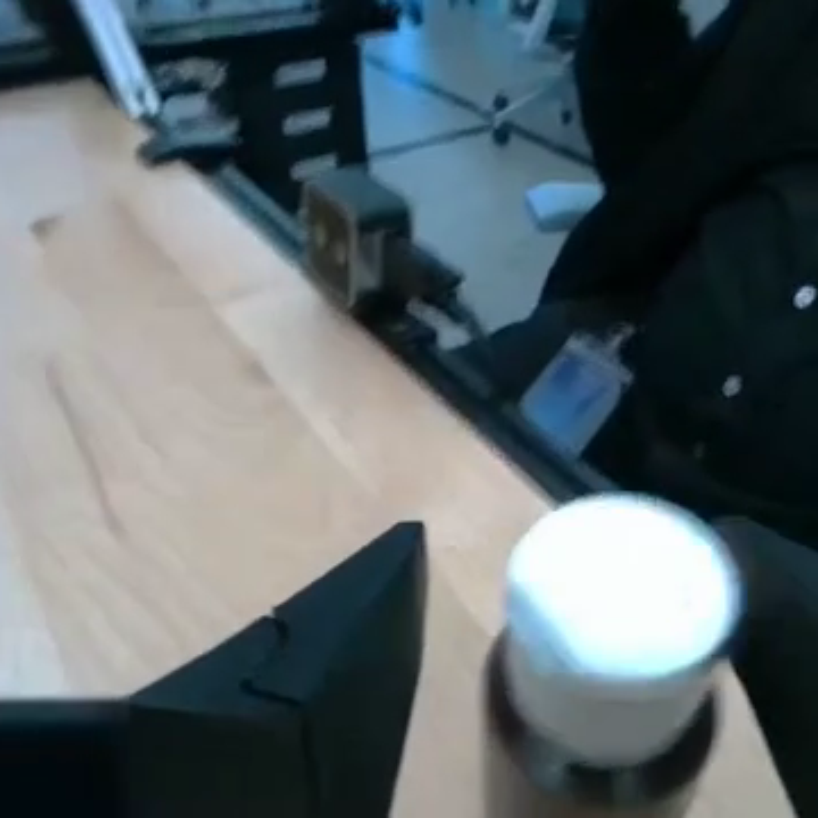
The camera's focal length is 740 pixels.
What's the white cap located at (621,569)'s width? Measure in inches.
1
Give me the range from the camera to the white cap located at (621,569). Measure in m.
0.09
